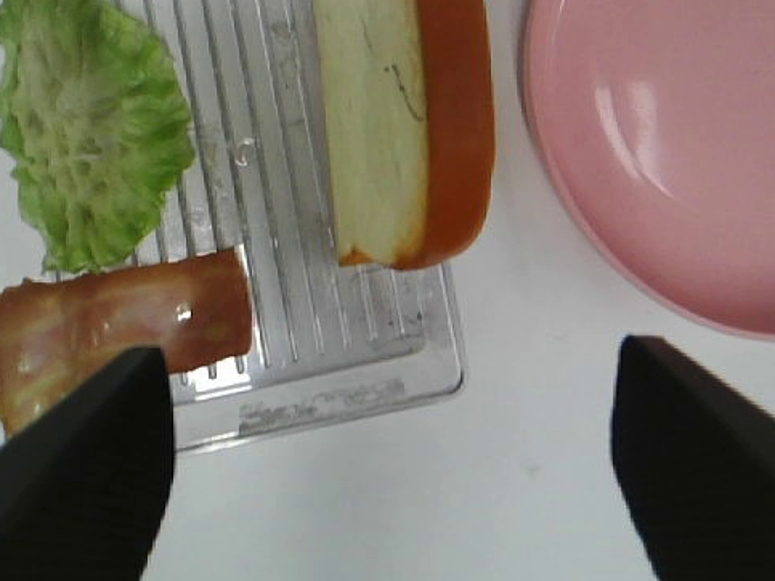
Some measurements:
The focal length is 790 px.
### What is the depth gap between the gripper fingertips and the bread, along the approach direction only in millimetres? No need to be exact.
100 mm

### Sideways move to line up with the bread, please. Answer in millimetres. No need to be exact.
5 mm right

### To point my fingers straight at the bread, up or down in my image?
up

